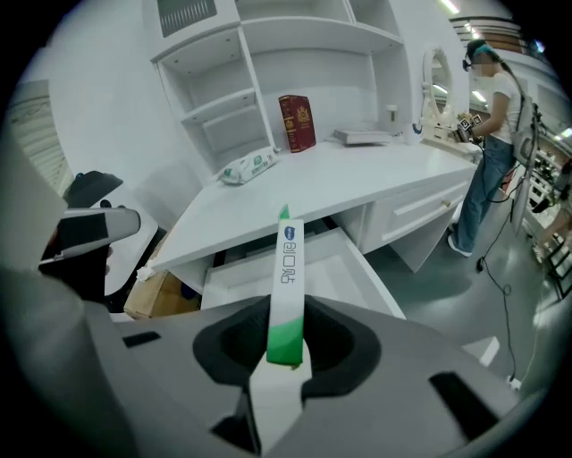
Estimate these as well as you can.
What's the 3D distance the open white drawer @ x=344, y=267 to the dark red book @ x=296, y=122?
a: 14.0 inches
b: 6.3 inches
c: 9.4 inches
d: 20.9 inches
d
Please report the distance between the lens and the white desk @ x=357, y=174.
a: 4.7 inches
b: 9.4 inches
b
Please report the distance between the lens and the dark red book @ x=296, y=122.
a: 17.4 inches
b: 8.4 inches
a
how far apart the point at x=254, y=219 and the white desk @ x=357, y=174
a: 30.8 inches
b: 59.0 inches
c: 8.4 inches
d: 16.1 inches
c
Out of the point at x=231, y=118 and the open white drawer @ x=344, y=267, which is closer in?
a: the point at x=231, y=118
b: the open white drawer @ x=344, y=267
b
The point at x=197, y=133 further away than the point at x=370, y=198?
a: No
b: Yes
b
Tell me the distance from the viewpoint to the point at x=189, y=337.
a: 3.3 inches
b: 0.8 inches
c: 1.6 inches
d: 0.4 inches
c
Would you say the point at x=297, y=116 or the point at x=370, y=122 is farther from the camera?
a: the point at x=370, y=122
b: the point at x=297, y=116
a
